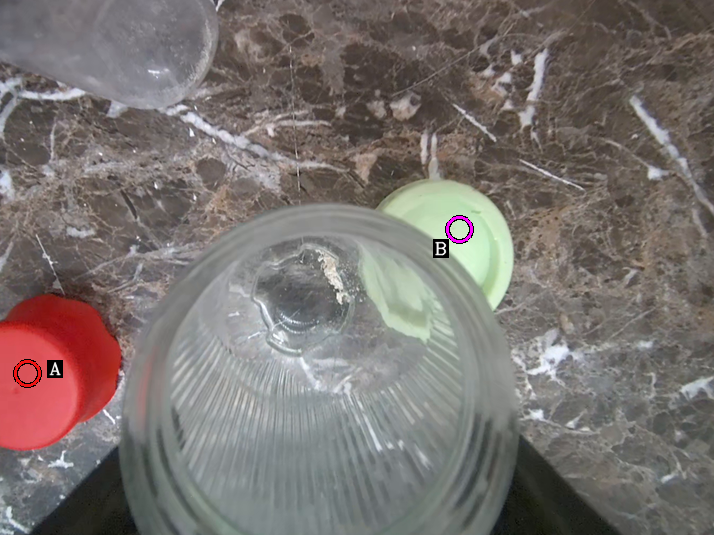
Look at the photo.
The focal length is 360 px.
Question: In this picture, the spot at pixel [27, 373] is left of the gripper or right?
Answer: left

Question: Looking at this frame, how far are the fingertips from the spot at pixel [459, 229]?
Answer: 13.2 cm

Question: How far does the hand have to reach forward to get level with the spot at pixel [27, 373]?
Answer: 6.3 cm

